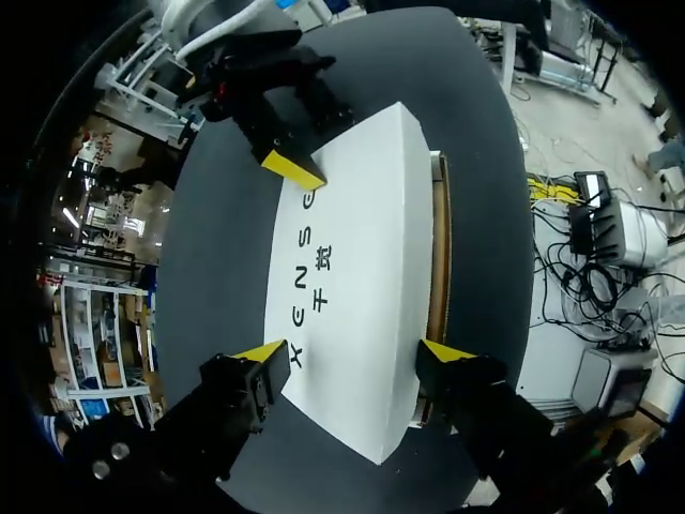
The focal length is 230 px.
Q: Of the surface at [424, 114] and the surface at [343, 229], which one is farther from the camera?
A: the surface at [424, 114]
B: the surface at [343, 229]
A: A
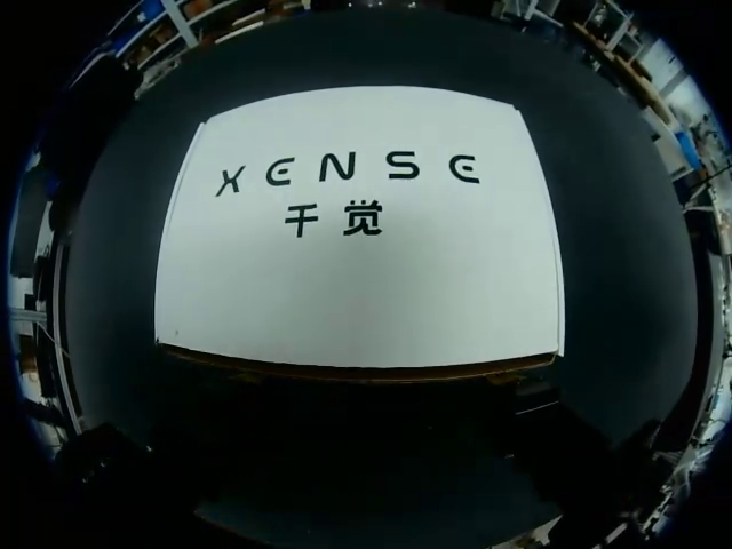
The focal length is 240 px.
Q: Of the surface at [565, 344] and the surface at [499, 98], which one is farther from the camera?
A: the surface at [499, 98]
B: the surface at [565, 344]
A: A
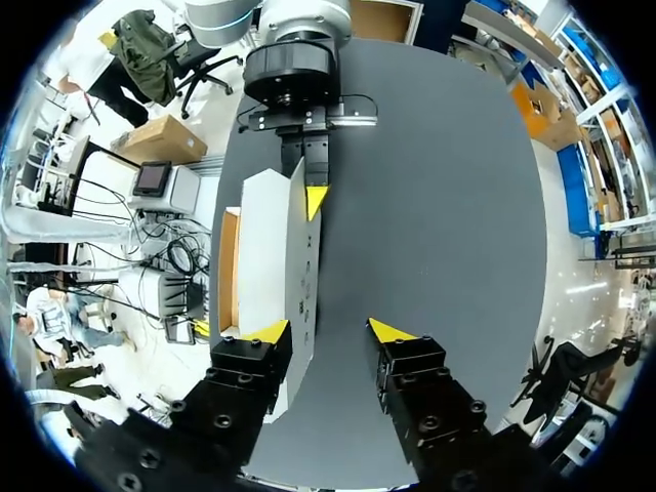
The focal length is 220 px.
Q: Of the surface at [219, 195] and the surface at [217, 93], which one is farther from the camera?
A: the surface at [219, 195]
B: the surface at [217, 93]
A: B
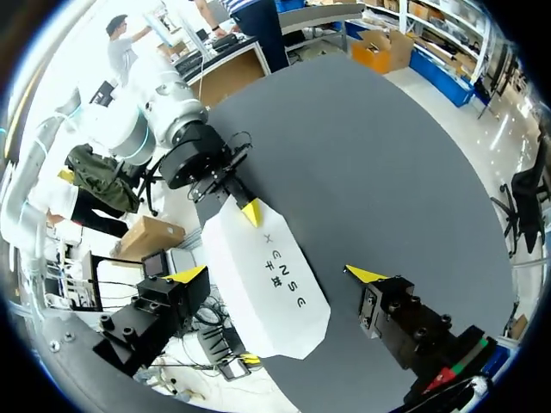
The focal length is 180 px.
Q: Of the surface at [266, 283] and the surface at [312, 243], which one is farther from the camera?
A: the surface at [266, 283]
B: the surface at [312, 243]
A: B
